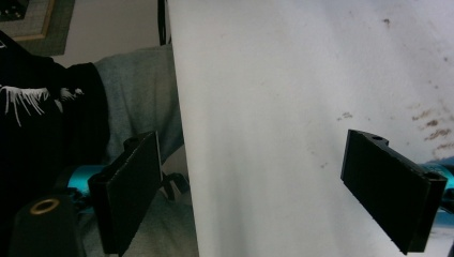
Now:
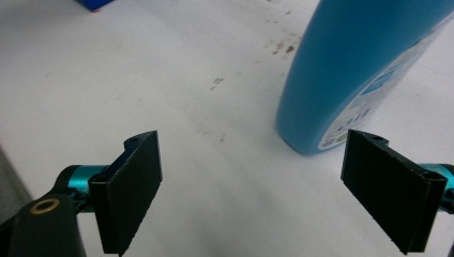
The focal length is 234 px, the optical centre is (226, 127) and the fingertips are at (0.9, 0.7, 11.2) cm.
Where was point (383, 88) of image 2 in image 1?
out of view
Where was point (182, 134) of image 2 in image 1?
[295, 142]
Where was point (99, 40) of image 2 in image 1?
[269, 22]
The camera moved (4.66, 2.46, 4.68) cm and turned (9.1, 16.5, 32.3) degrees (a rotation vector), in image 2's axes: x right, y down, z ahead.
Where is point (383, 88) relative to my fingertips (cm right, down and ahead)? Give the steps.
In image 1: out of view, so can't triangulate
Depth by eye ~ 12.8 cm
Right of the camera = (x - centre x) * depth / focal length = (383 - 226) * 12.8 / 234 = 8.6 cm
Down from the camera = (y - centre y) * depth / focal length = (88 - 127) * 12.8 / 234 = -2.1 cm
Offset = (right, down, depth) - fingertips = (8.6, -2.1, 12.8) - (0.9, 0.7, 11.2) = (7.7, -2.8, 1.6) cm
Between the fingers? no
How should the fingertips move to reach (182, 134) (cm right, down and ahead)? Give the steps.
In image 1: (295, 142)
Lens distortion: small
Corrected for the turn = (295, 142) rotated by (-9.1, -16.5, -32.3) degrees = (237, 157)
Parallax in x = 237 - 182 = 55 px
Pixels from centre = 237 - 226 = 11 px
Depth = (focal length * move right - pixels from centre * move ahead) / parallax = (234 * 4.66 - 11 * 4.68) / 55 = (1090.44 - 51.48) / 55 = 1038.96 / 55 = 18.9 cm
Right of the camera = (x - centre x) * depth / focal length = (182 - 226) * 18.9 / 234 = -3.6 cm
Down from the camera = (y - centre y) * depth / focal length = (134 - 127) * 18.9 / 234 = 0.6 cm
Offset = (right, down, depth) - fingertips = (-3.6, 0.6, 18.9) - (0.9, 0.7, 11.2) = (-4.5, -0.1, 7.7) cm
Between the fingers? no
